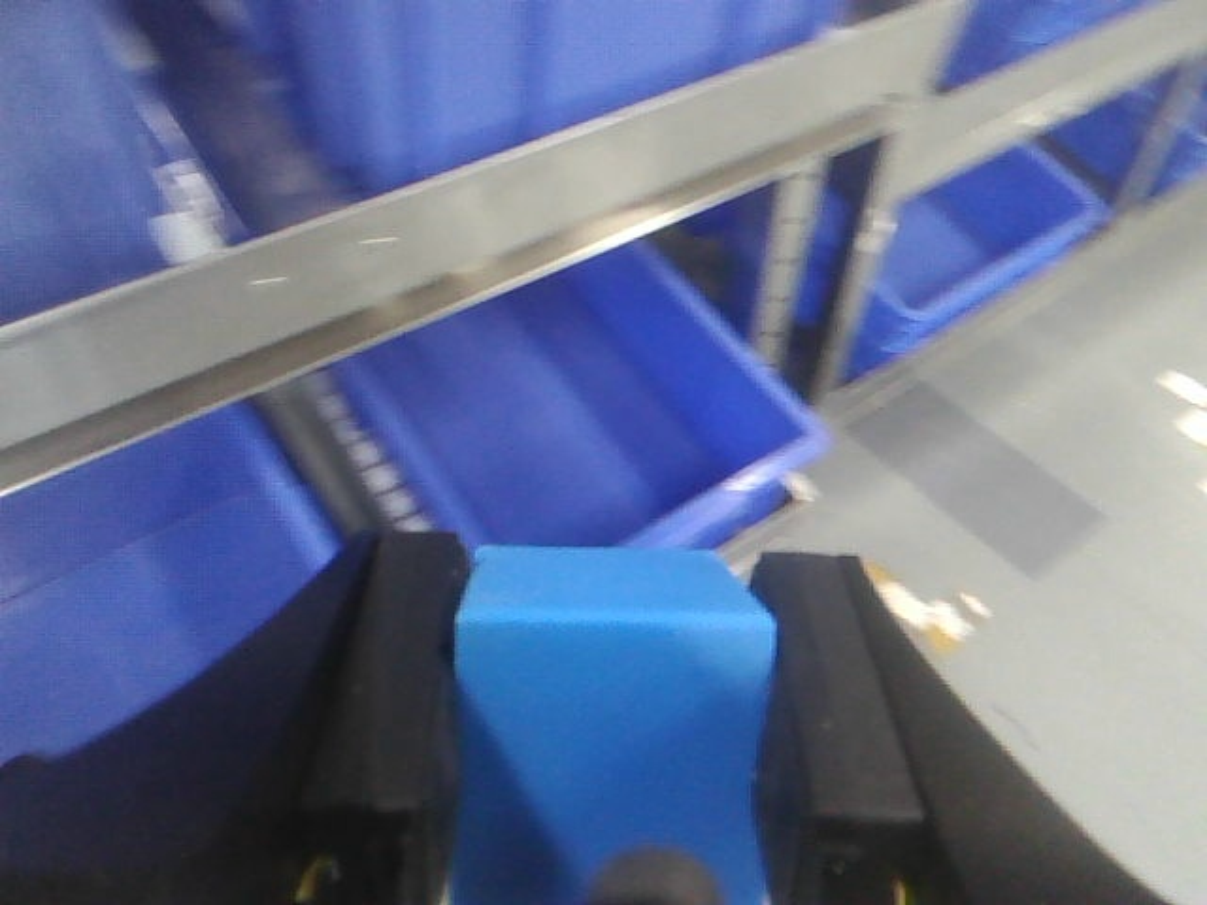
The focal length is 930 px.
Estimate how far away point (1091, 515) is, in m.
1.244
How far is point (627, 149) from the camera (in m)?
0.553
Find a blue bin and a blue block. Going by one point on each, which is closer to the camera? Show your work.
Blue bin: pixel (585, 406), depth ≈ 102.7 cm
Blue block: pixel (613, 668), depth ≈ 10.0 cm
Compare the depths: 10.0 < 102.7
Closer: blue block
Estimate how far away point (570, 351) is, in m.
1.065
